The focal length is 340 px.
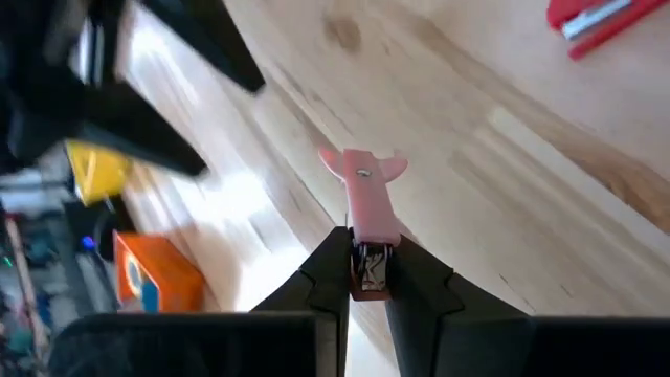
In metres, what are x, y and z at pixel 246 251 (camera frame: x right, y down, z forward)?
(-0.092, 0.062, 0.345)

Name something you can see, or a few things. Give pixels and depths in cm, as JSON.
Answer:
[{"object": "pink staple remover", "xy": [362, 194], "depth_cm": 10.4}]

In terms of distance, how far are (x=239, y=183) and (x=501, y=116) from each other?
24.8 cm

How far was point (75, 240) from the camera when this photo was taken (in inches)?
115.41

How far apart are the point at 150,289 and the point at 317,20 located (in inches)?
13.85

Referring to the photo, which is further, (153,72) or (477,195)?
(153,72)

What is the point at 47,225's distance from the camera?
3077 mm

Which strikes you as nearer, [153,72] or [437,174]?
[437,174]

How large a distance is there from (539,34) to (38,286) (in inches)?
148.27

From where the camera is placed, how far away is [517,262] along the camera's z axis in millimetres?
170

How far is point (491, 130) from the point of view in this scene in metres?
0.170

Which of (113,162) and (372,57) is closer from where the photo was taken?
(372,57)

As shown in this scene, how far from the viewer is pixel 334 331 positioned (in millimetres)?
56

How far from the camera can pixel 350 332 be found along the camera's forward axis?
26.0 cm

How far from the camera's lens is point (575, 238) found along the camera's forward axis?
15.2 cm

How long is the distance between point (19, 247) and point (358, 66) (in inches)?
150.72

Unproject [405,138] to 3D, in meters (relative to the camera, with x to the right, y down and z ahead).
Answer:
(0.041, -0.032, 0.204)

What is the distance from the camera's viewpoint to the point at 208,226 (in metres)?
0.393
